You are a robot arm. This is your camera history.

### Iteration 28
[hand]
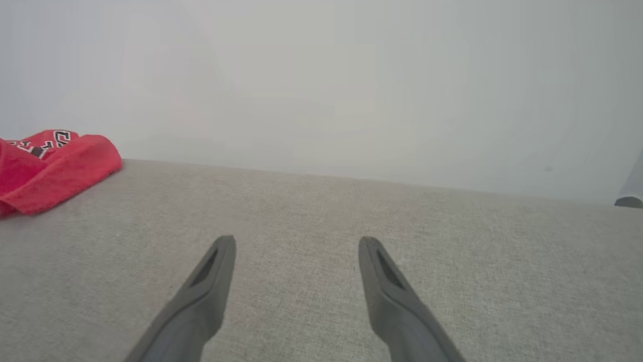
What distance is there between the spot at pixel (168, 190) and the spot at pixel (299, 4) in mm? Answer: Around 316 mm

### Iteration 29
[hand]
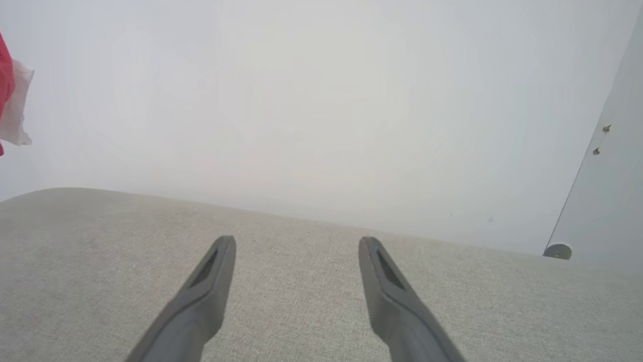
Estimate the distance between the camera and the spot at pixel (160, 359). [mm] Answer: Around 62 mm
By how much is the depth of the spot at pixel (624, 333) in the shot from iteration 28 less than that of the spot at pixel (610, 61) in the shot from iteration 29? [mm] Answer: 269 mm
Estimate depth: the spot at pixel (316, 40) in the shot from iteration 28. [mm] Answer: Around 467 mm
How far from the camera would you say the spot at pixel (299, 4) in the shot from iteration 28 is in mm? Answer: Around 448 mm
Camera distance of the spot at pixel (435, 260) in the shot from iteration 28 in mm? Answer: Around 221 mm
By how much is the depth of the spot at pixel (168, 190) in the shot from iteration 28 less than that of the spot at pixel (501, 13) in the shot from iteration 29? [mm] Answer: 113 mm
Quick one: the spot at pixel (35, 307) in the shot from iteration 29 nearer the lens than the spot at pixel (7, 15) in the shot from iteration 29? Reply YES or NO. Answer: YES
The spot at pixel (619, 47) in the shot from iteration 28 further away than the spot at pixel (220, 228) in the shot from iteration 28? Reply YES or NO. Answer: YES
